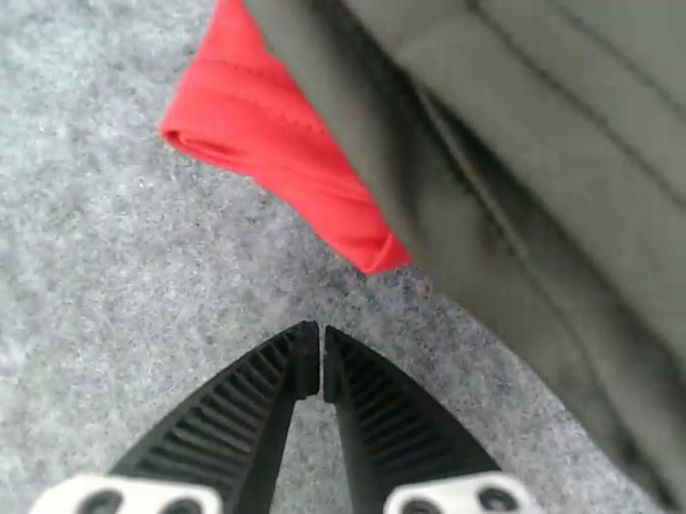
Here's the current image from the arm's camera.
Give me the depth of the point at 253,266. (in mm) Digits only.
140
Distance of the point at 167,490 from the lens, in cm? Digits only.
7.2
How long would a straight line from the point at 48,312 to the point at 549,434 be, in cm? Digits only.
14.6
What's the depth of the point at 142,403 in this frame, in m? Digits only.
0.135
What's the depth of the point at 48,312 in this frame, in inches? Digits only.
5.4
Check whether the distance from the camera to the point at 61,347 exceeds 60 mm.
yes
